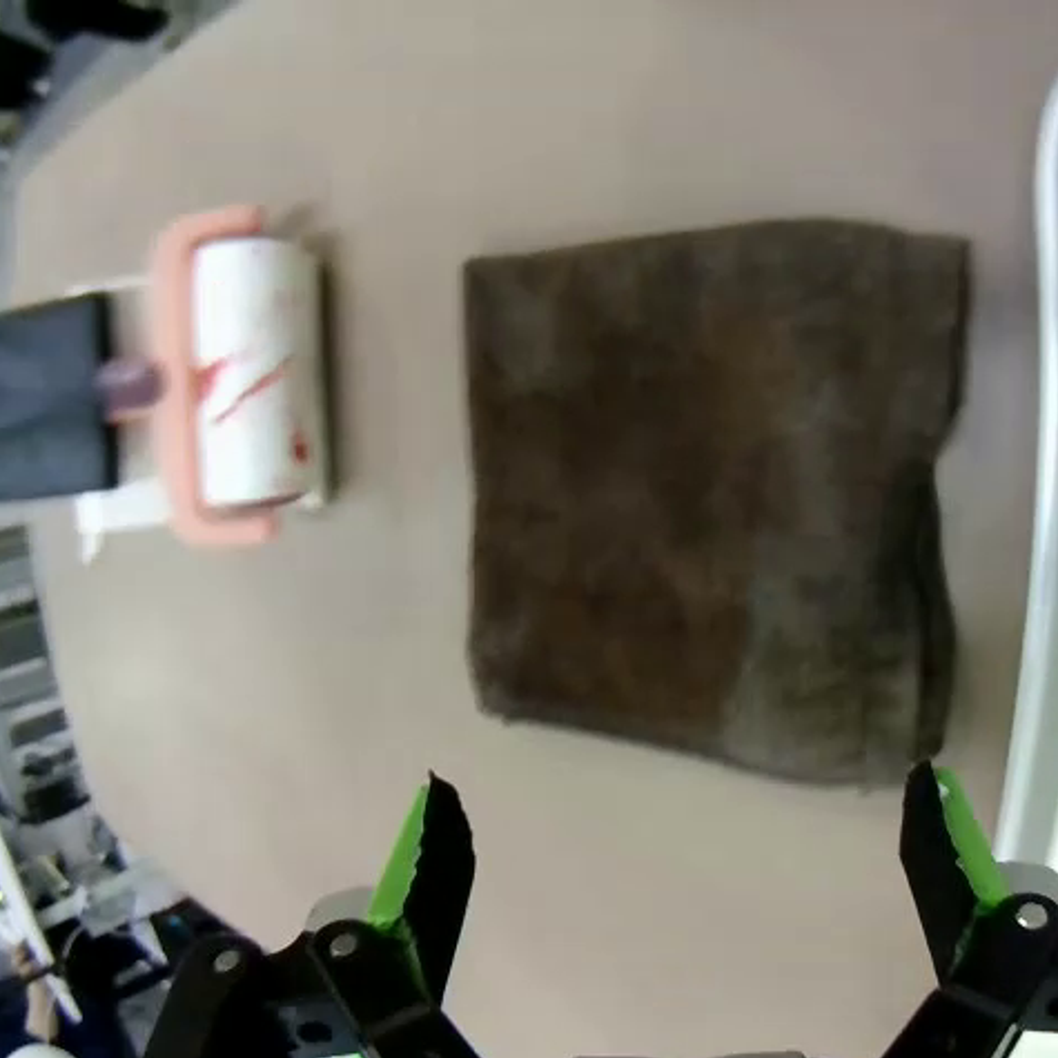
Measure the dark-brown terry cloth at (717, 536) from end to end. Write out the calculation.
Physical size ≈ 16.1 cm
Opposite edges: (717, 230), (717, 756)
Apparent size = 756 − 230 = 526 px
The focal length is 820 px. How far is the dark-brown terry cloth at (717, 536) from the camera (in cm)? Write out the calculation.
Distance from the camera = focal length × physical size / apparent size = 820 × 16.1 / 526 = 25.1 cm
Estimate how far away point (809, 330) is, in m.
0.210
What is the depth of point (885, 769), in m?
0.223
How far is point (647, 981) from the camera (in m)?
0.310
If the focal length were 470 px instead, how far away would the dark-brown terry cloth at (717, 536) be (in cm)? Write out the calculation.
Distance from the camera = focal length × physical size / apparent size = 470 × 16.1 / 526 = 14.4 cm
